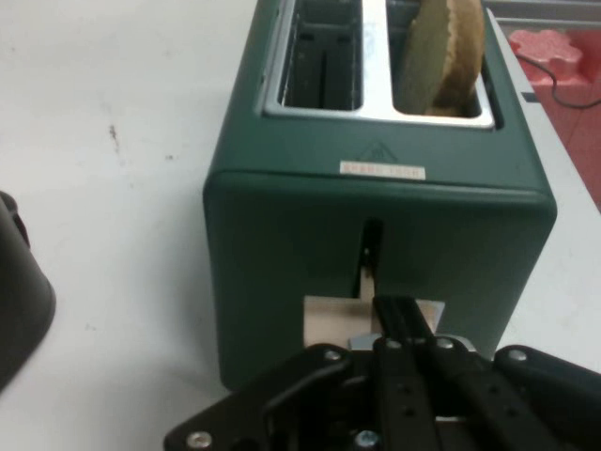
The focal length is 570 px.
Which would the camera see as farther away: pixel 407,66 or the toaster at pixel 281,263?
pixel 407,66
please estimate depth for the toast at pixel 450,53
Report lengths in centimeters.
about 22 centimeters
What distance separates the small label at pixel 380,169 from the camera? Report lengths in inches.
about 8 inches
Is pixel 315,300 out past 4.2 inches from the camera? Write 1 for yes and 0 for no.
1
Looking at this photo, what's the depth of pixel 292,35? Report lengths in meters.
about 0.26 meters
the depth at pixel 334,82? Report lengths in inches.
about 11 inches
